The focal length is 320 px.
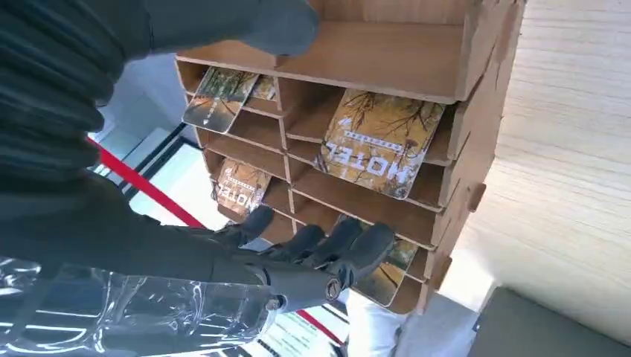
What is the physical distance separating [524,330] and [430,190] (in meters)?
0.30

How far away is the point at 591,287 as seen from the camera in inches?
10.99

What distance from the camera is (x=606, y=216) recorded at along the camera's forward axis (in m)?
0.21

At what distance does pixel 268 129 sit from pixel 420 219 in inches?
4.34

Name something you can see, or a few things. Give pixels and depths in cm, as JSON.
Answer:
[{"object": "leaf-printed hotel card", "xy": [388, 271], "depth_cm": 18.7}]

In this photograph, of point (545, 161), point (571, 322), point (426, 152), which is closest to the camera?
point (426, 152)

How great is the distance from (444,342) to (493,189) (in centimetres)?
46.7

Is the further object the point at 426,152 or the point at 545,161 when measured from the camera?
the point at 545,161

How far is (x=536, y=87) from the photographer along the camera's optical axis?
17.4cm

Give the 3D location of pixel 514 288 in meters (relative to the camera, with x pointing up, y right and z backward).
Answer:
(-0.124, 0.229, -0.369)

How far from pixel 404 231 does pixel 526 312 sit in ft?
0.95

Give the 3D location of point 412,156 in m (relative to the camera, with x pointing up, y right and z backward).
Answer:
(0.011, 0.043, -0.143)

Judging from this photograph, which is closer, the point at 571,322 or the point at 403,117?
the point at 403,117

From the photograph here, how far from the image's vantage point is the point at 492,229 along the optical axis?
0.30 metres

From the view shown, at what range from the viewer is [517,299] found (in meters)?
0.37

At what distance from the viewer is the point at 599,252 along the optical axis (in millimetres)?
241

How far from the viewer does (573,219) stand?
0.758 ft

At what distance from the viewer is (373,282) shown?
7.55 inches
